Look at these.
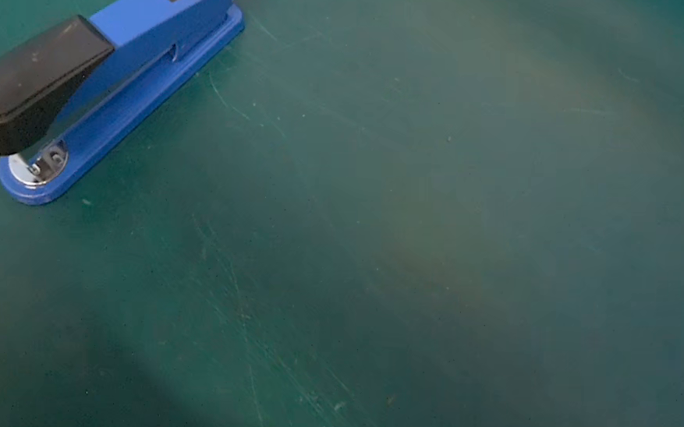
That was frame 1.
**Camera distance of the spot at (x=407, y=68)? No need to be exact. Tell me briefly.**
It's 30 centimetres away.

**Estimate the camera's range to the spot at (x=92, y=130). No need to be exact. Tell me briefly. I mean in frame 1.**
Approximately 25 centimetres.

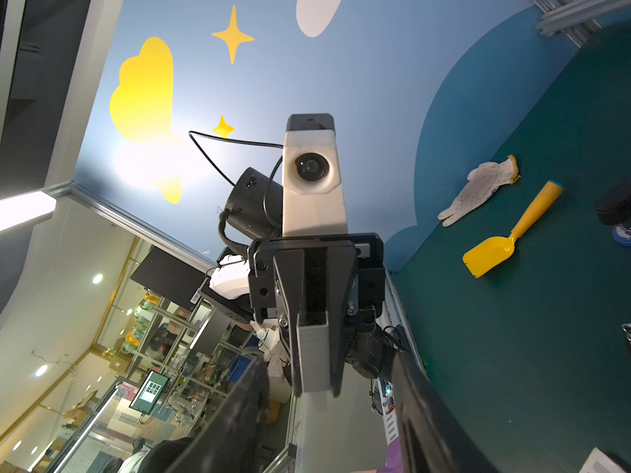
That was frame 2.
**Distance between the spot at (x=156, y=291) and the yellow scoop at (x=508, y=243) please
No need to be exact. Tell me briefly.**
About 102 centimetres.

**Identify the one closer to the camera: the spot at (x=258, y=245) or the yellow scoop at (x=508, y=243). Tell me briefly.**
The spot at (x=258, y=245) is the nearer one.

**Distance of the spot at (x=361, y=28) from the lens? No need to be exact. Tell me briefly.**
Somewhere near 59 centimetres.

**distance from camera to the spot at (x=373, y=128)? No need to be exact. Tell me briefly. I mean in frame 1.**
Roughly 28 centimetres.

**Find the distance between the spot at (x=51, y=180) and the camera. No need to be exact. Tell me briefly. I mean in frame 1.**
I'd estimate 24 centimetres.

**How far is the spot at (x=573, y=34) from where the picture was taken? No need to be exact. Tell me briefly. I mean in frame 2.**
Around 55 centimetres.

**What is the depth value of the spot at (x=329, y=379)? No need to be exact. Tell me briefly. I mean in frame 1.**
Somewhere near 24 centimetres.

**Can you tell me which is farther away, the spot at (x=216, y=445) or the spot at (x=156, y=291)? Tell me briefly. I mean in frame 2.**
The spot at (x=156, y=291), by depth.

